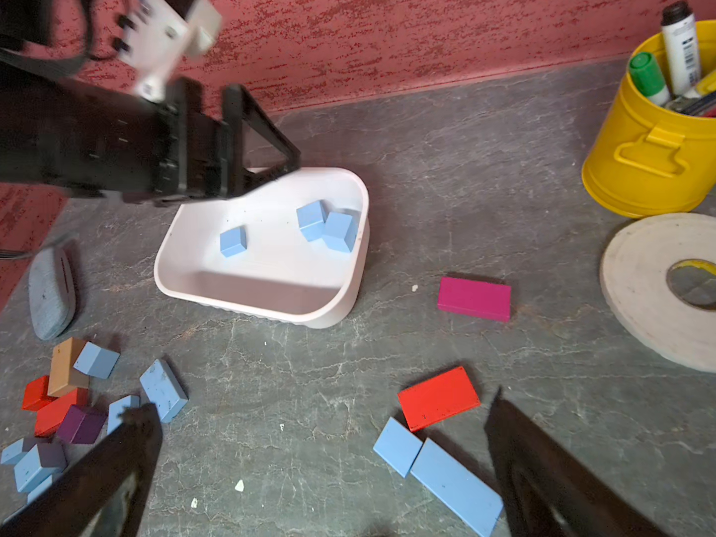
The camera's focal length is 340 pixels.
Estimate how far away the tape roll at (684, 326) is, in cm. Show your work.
Real size ≈ 12.2 cm
Opposite edges: (701, 214), (701, 370)
Size in the image = 370 − 214 = 156 px
Depth = focal length × real size ÷ size in the image = 340 × 12.2 ÷ 156 = 26.6 cm
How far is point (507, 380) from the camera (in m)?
0.28
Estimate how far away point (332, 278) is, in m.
0.38
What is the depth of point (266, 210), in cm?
45.7
